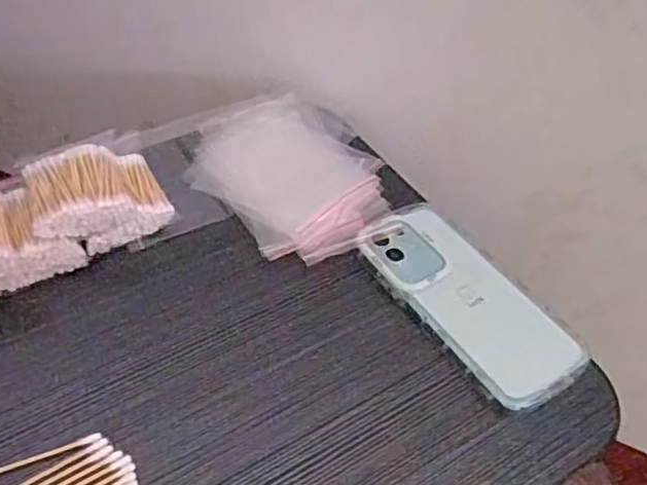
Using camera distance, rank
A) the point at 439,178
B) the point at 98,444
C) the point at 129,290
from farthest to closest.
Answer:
the point at 439,178
the point at 129,290
the point at 98,444

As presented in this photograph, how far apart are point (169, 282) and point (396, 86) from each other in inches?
10.49

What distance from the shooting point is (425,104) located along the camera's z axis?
0.553 meters

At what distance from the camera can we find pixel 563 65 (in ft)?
1.591

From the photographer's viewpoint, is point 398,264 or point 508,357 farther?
point 398,264

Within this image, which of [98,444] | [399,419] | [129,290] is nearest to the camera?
[98,444]

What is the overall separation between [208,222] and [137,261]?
6.1cm

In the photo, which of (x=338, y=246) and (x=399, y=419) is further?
(x=338, y=246)

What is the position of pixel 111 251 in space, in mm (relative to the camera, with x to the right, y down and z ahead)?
(-157, 6, 456)

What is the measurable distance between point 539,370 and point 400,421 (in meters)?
0.093

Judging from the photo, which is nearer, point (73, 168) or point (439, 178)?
point (73, 168)

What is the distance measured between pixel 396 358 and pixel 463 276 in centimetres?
7.8

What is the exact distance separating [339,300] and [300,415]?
89mm

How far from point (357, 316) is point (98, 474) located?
0.634 feet

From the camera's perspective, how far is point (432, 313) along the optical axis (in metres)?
0.422

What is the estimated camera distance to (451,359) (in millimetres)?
408

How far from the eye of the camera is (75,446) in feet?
1.178

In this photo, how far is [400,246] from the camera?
461 mm

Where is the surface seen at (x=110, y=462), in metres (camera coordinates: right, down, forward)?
(-0.122, 0.126, 0.351)

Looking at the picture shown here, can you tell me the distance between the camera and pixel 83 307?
1.400 ft

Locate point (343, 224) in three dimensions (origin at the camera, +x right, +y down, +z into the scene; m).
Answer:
(0.014, -0.013, 0.465)

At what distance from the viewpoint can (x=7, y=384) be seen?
0.384 meters

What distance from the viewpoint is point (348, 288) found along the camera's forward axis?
449mm
